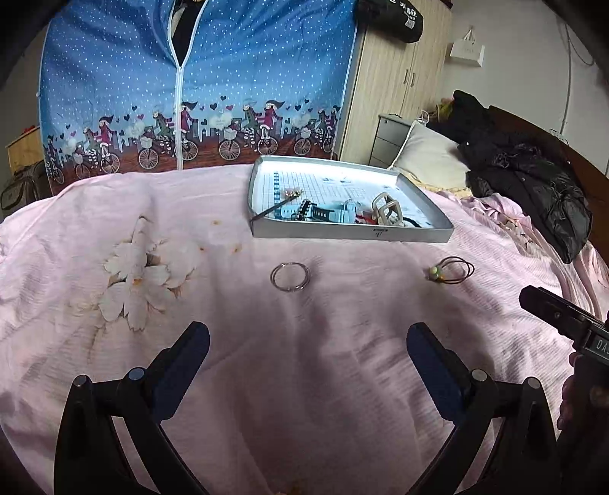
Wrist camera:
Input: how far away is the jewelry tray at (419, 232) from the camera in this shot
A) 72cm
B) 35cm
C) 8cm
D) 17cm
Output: B
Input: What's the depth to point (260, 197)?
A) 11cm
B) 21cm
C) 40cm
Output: C
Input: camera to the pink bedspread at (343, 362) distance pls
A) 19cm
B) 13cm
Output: A
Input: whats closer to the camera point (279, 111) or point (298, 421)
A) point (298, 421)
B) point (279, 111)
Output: A
